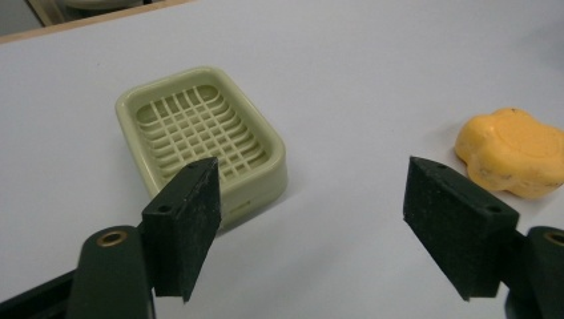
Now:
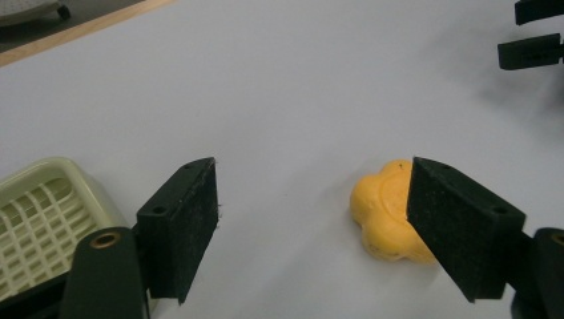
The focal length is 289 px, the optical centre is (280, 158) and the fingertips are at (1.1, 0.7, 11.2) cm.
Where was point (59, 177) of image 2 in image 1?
[208, 84]
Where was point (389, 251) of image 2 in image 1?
[502, 173]
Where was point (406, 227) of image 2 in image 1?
[521, 154]
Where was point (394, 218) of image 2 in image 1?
[509, 145]
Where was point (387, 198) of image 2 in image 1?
[502, 130]
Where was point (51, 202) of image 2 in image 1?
[200, 102]
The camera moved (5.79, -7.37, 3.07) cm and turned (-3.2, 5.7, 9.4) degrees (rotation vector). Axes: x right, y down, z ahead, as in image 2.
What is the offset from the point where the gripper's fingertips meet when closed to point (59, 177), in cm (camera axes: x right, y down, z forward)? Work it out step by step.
Same point in image 1: (208, 84)
Lens distortion: small
With the camera's turn undone = (208, 84) rotated by (3.2, -5.7, -9.4) degrees = (162, 80)
Parallax in x = 162 − 59 = 103 px
Pixels from centre = 162 − 280 = -118 px
Depth = (focal length × move right − pixels from centre × move ahead) ÷ parallax = (289 × 5.79 − (-118) × 3.07) ÷ 103 = (1673.31 − (-362.26)) ÷ 103 = 2035.57 ÷ 103 = 19.8 cm
Right of the camera ≈ -15.4 cm
Down from the camera ≈ 1.3 cm
Offset = (right, down, depth) − fingertips = (-15.4, 1.3, 19.8) − (1.1, 0.7, 11.2) = (-16.5, 0.6, 8.6) cm
Between the fingers? no
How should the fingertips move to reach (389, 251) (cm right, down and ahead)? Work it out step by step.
Same point in image 1: (502, 173)
Lens distortion: small
With the camera's turn undone = (502, 173) rotated by (3.2, -5.7, -9.4) degrees = (458, 125)
Parallax in y = 125 − 251 = -126 px
Pixels from centre = 125 − 158 = -33 px
Depth = (focal length × move down − pixels from centre × move ahead) ÷ parallax = (289 × (-7.37) − (-33) × 3.07) ÷ (-126) = (-2129.93 − (-101.31)) ÷ (-126) = -2028.62 ÷ (-126) = 16.1 cm
Right of the camera = (x − centre x) × depth ÷ focal length = (389 − 280) × 16.1 ÷ 289 = 6.1 cm
Down from the camera = (y − centre y) × depth ÷ focal length = (251 − 158) × 16.1 ÷ 289 = 5.2 cm
Offset = (right, down, depth) − fingertips = (6.1, 5.2, 16.1) − (1.1, 0.7, 11.2) = (5.0, 4.5, 4.9) cm
Between the fingers? no
